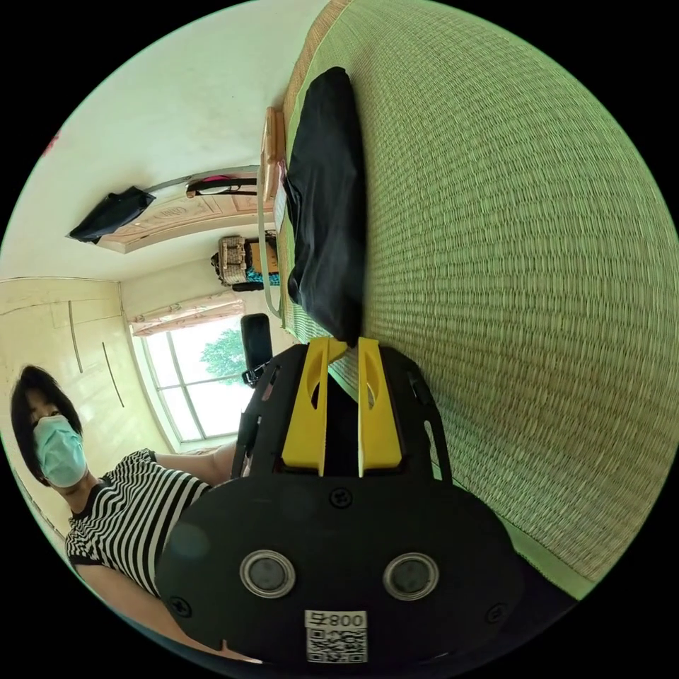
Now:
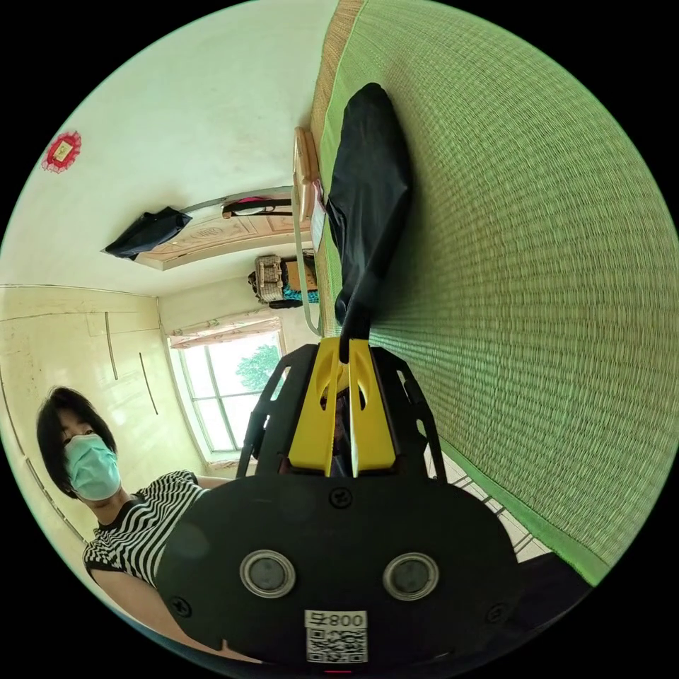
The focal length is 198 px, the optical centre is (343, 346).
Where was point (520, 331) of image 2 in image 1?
[445, 303]
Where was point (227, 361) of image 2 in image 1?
[190, 347]
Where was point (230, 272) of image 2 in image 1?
[193, 254]
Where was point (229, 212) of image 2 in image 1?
[193, 191]
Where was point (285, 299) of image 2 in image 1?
[248, 281]
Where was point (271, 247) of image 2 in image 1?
[235, 227]
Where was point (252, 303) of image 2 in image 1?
[215, 285]
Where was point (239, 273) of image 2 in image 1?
[202, 254]
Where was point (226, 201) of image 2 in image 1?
[191, 180]
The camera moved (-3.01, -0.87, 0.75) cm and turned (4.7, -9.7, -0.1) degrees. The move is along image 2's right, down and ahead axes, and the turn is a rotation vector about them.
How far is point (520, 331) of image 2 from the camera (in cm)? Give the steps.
In image 1: (445, 303)
Lens distortion: too large to triangulate
Estimated depth ~ 9.9 cm
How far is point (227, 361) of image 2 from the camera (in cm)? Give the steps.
In image 1: (190, 347)
Lens distortion: too large to triangulate
Estimated depth ~ 323.1 cm
